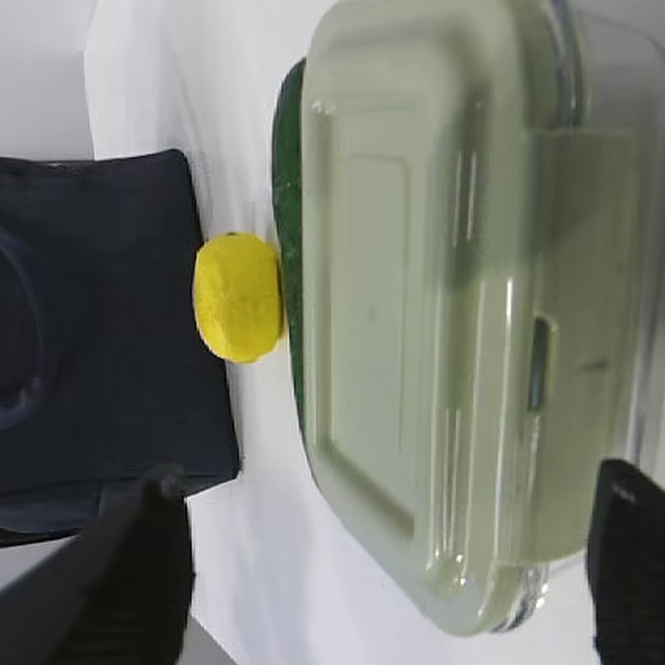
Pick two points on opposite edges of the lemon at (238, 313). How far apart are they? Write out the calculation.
True span: about 6.5 cm
Edges: (238, 235), (238, 362)
Span in pixels = 362 - 235 = 127 px
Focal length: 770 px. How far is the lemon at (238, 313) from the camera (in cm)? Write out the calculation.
Distance from the camera = focal length * true span / span in pixels = 770 * 6.5 / 127 = 39.4 cm
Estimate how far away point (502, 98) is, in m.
0.135
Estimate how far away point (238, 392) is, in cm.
49.6
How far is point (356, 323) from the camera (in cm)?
19.4
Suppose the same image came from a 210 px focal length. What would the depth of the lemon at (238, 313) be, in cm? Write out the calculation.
Distance from the camera = focal length * true span / span in pixels = 210 * 6.5 / 127 = 10.7 cm
